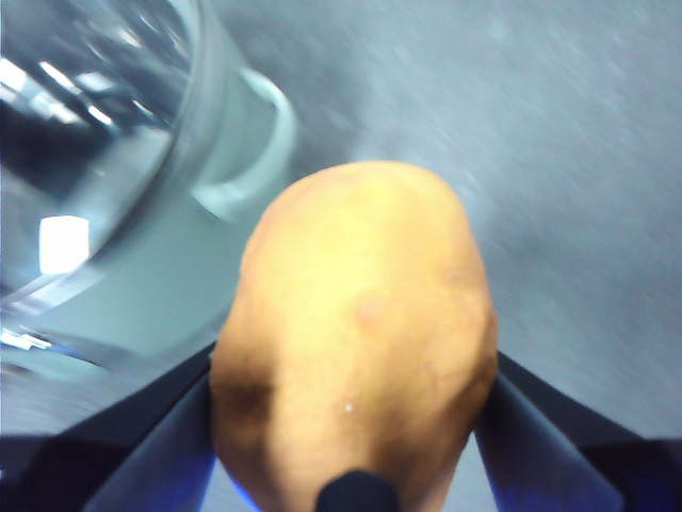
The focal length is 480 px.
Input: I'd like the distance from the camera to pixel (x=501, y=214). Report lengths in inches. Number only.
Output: 12.9
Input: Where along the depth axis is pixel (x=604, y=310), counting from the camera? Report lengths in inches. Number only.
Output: 11.7
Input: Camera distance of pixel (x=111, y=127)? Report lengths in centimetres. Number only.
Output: 37.3
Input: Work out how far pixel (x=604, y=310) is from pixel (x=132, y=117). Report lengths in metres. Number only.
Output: 0.358
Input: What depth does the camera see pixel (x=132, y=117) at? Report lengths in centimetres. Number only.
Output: 36.8
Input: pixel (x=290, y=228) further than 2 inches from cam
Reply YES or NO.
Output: YES
